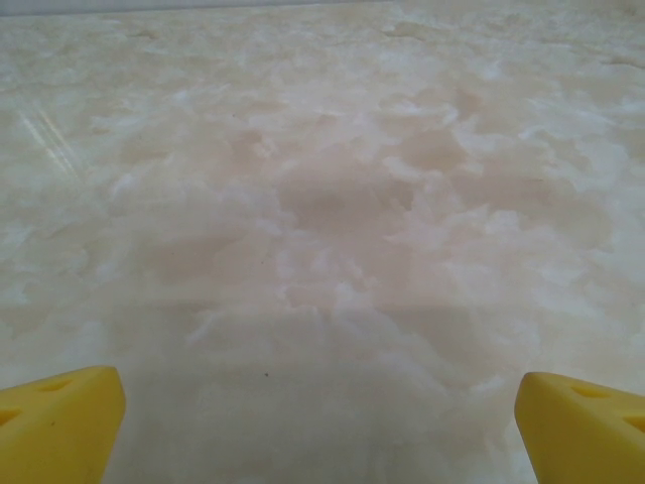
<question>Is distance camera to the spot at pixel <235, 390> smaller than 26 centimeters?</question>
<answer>Yes.</answer>
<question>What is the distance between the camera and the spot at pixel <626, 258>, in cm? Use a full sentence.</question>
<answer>The spot at pixel <626, 258> sits 18.5 centimeters from the camera.</answer>
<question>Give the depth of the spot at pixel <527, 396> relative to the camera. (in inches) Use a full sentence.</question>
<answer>The camera is separated from the spot at pixel <527, 396> by 3.5 inches.</answer>
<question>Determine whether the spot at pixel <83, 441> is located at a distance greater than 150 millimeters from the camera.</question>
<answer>No.</answer>
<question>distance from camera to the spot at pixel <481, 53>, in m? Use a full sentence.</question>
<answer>The camera sees the spot at pixel <481, 53> at a depth of 0.295 meters.</answer>
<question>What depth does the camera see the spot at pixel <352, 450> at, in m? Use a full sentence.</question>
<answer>From the lens, the spot at pixel <352, 450> is about 0.140 meters away.</answer>
